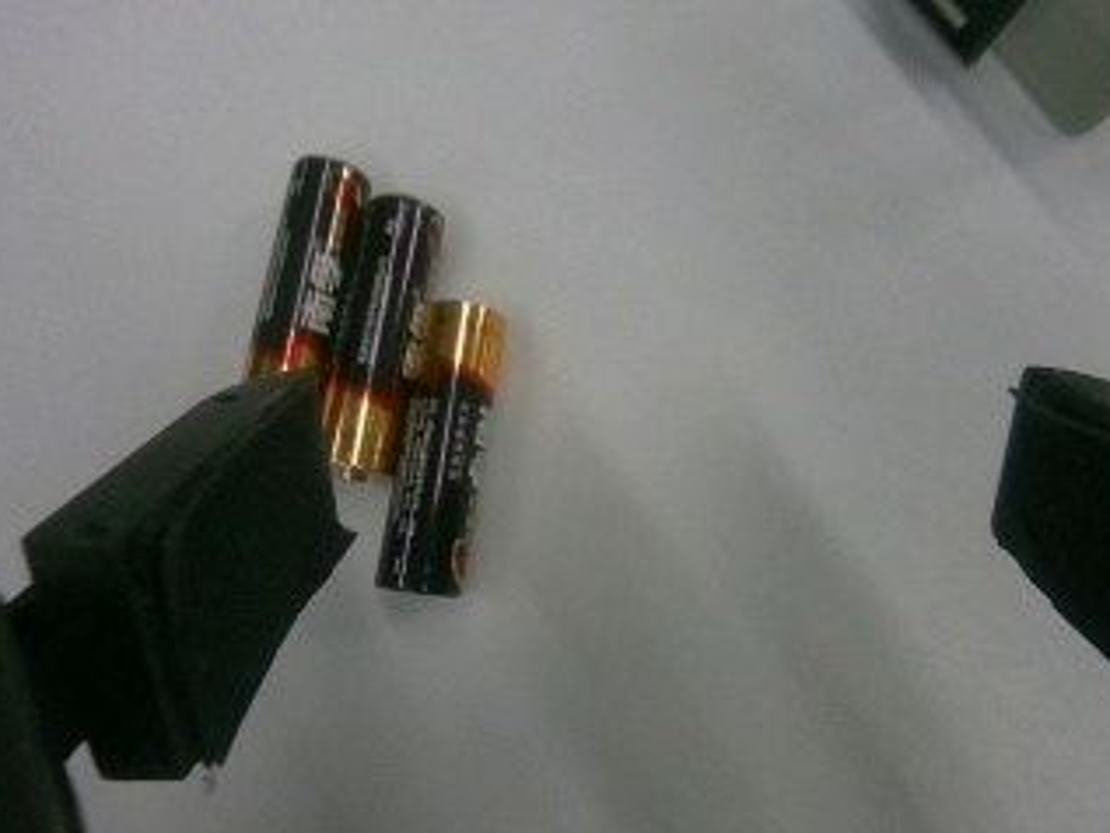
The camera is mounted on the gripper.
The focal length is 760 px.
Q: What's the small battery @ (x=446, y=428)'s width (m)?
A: 0.013 m.
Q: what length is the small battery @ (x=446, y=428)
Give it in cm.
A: 5.0 cm.
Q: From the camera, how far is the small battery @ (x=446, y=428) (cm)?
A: 12.9 cm.
